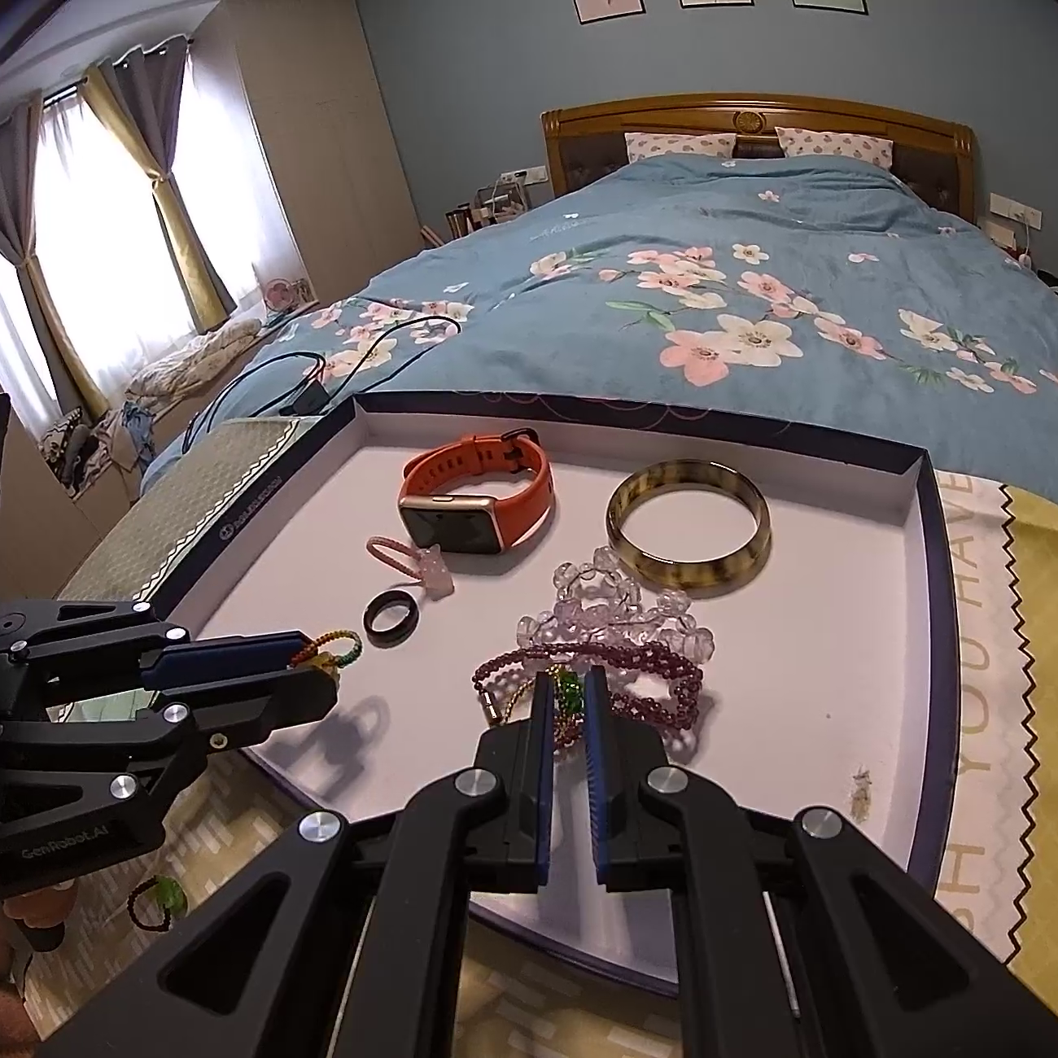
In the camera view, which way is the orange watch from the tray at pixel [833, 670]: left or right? left
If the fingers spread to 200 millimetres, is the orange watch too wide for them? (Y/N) N
